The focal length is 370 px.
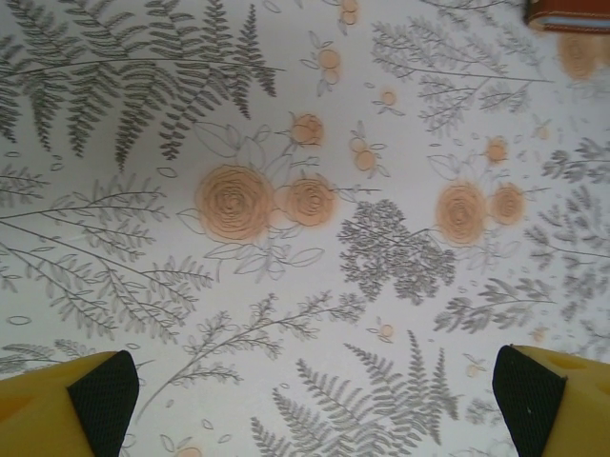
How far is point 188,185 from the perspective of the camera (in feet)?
0.604

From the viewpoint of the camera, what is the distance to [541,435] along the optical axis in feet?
0.250

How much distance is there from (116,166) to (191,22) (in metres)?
0.082

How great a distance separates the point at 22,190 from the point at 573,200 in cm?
34.9

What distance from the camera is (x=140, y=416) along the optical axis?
175 mm

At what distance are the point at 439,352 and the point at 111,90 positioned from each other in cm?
23.6

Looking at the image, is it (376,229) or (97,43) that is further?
(376,229)

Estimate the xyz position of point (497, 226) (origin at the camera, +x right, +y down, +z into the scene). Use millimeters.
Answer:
(130, -2, 254)

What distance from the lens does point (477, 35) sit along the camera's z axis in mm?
251

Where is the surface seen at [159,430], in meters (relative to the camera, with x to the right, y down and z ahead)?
(-0.072, 0.097, 0.178)

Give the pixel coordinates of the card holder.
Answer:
[567,12]

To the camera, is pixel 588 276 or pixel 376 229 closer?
pixel 376 229

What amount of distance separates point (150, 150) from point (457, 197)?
0.186 meters

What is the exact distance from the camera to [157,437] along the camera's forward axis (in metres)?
0.177

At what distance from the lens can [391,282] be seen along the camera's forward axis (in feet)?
0.735

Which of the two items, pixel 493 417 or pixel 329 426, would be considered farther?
pixel 493 417

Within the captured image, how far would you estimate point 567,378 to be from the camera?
7.1 centimetres

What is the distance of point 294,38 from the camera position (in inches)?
8.06
